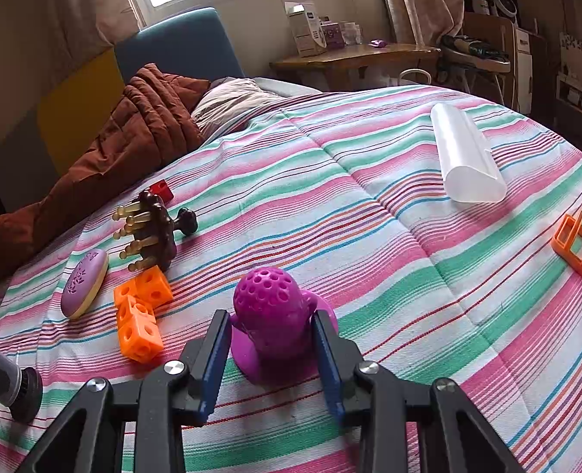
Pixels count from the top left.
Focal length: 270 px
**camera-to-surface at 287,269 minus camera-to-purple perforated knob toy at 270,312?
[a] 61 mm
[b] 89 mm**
a

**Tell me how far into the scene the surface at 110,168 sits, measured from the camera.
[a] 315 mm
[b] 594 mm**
a

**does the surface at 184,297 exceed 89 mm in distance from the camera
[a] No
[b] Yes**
b

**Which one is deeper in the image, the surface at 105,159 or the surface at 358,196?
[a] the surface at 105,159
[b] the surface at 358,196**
a

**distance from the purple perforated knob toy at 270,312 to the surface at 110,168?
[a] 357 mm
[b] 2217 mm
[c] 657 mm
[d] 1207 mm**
a

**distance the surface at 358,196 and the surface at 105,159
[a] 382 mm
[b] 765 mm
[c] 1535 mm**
a

